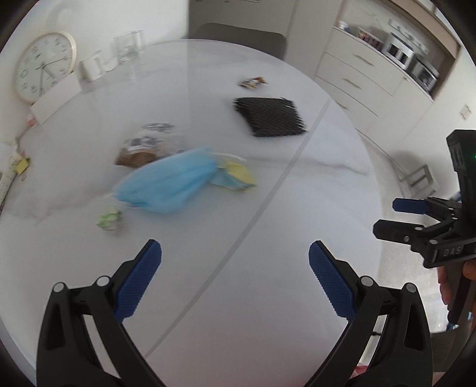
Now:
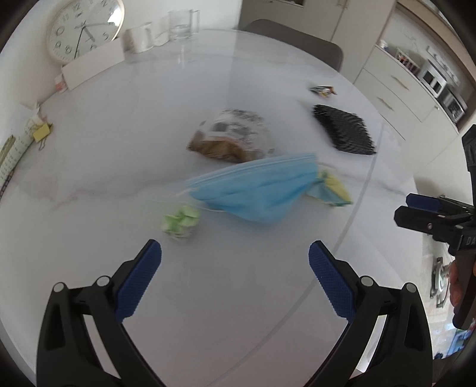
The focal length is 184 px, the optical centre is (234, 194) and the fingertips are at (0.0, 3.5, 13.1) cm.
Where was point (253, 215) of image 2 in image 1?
[154, 207]
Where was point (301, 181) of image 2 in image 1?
[195, 173]
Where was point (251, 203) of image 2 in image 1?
[149, 197]
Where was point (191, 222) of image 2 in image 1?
[114, 217]
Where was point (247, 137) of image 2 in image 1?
[157, 145]
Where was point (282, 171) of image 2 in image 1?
[170, 169]
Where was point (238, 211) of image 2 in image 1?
[146, 205]
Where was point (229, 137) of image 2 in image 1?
[144, 148]
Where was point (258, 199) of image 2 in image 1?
[154, 194]
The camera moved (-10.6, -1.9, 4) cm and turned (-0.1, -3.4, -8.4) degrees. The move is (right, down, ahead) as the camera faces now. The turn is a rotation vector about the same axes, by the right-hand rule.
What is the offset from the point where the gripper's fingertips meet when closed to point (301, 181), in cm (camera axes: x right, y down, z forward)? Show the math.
Same point in image 1: (195, 173)
Lens distortion: small
Without the rotation = (195, 173) rotated by (0.1, 3.4, 8.4) degrees = (210, 168)
Shift in x = 210 - 301 = -91 px
Pixels from centre = 210 - 234 = -24 px
Depth = (focal length · move right - pixels from centre · move ahead) / shift = (184 · (-10.6) - (-24) · 4) / (-91) = (-1950.4 - (-96)) / (-91) = -1854.4 / (-91) = 20.4 cm
Right of the camera ≈ 7.7 cm
Down from the camera ≈ -1.4 cm
Offset = (right, down, depth) - fingertips = (7.7, -1.4, 20.4) - (0.0, 3.5, 13.1) = (7.7, -4.9, 7.3) cm
Between the fingers? no
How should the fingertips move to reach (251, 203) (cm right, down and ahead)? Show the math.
Same point in image 1: (149, 197)
Lens distortion: too large to triangulate
Depth ≈ 17.1 cm
Right of the camera = (x - centre x) · depth / focal length = (251 - 234) · 17.1 / 184 = 1.6 cm
Down from the camera = (y - centre y) · depth / focal length = (203 - 194) · 17.1 / 184 = 0.8 cm
Offset = (right, down, depth) - fingertips = (1.6, 0.8, 17.1) - (0.0, 3.5, 13.1) = (1.6, -2.7, 4.0) cm
Between the fingers? no
